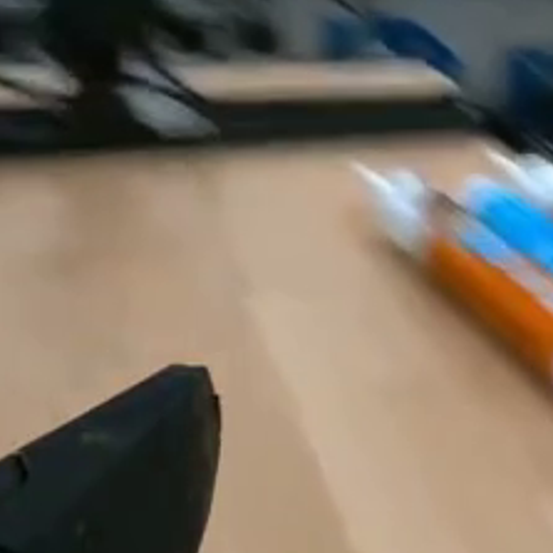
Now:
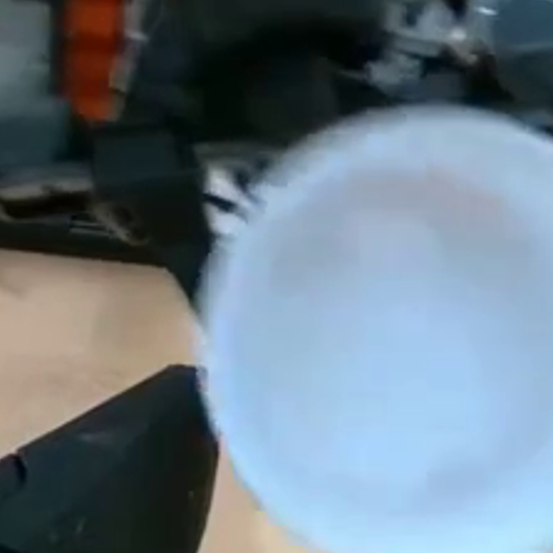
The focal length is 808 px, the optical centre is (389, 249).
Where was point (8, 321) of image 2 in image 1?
out of view
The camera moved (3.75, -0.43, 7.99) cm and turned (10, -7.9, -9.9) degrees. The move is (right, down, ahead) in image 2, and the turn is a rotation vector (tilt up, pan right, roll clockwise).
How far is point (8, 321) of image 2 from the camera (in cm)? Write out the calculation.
Same point in image 1: out of view, so can't triangulate
Depth ~ 48.2 cm
